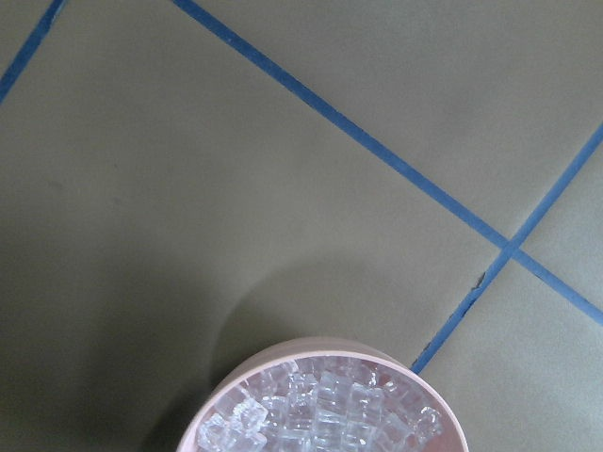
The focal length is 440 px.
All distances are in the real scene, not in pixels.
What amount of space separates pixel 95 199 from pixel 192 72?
0.416 ft

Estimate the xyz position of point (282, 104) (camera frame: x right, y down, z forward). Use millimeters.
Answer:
(-16, -95, 346)

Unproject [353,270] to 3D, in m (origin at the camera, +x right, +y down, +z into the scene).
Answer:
(0.044, 0.039, 0.372)

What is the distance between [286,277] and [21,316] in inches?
8.70

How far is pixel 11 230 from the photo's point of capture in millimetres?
347

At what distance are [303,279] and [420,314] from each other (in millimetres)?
108

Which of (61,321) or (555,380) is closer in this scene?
(61,321)

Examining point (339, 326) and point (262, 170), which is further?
point (339, 326)

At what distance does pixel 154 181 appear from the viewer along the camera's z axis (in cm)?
34.9

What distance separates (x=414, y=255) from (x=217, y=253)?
0.167 m

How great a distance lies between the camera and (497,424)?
40.5 centimetres

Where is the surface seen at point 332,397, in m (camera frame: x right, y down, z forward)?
(0.022, 0.130, 0.327)

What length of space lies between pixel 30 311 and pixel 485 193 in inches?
15.41

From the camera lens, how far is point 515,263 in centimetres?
38.1

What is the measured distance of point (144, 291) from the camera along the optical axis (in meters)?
0.362

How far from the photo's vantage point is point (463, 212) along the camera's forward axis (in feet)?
1.215

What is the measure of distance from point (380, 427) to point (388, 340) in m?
0.079

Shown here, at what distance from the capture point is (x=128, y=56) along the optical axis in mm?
332

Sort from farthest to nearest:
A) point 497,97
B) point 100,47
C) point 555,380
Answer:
point 555,380 > point 497,97 > point 100,47

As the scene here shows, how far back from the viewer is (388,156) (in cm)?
35.9

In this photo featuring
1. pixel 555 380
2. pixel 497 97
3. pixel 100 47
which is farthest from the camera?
pixel 555 380

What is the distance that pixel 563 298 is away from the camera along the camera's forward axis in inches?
15.34
